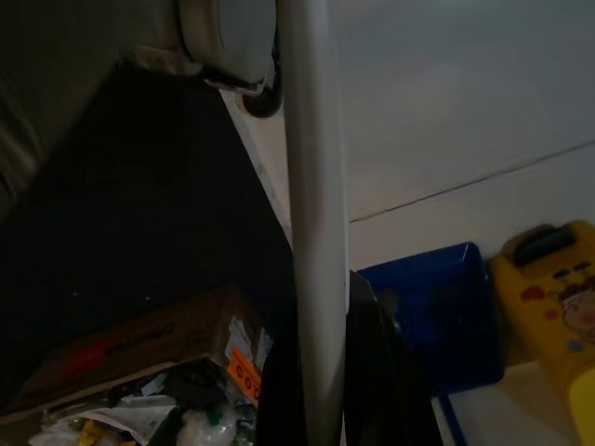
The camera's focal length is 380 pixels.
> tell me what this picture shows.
it's a dark, tilted shot looking down at a pale tiled floor and a dark area, with a pale pole across the view, an open cardboard box full of odds and ends, a blue container and a yellow object with a cartoon character on it.
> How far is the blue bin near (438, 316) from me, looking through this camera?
80.6 cm
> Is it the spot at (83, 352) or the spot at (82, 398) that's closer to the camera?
The spot at (82, 398)
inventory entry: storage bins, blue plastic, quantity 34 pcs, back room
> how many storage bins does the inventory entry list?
it lists 34 pcs.
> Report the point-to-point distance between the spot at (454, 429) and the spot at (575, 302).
32.5 cm
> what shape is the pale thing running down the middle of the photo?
it's long and thin, like a pole.
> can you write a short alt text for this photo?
a dim view of a floor with a cardboard box of clutter, a blue bin and a yellow item with a cartoon face, split by a pale pole.
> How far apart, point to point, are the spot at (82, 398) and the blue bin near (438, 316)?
70.6 cm
